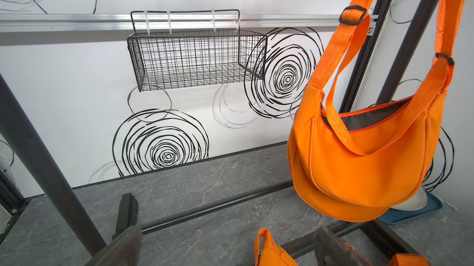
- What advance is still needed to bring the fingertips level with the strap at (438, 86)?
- 18.8 cm
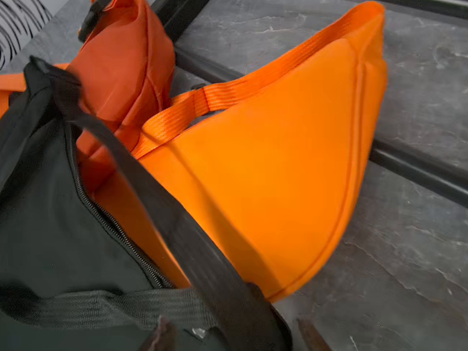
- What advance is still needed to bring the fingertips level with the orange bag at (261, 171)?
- 10.5 cm
